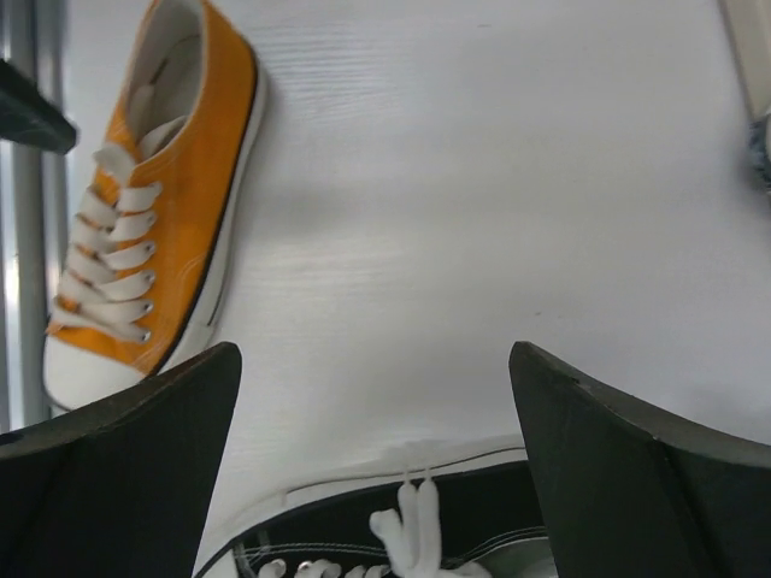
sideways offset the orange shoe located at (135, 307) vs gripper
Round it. About 0.13m left.
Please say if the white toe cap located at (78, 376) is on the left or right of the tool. Left, no doubt.
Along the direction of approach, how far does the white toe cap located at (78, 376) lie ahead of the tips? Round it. 0.05m from the fingertips.
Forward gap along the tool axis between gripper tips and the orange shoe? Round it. 0.08m or so.
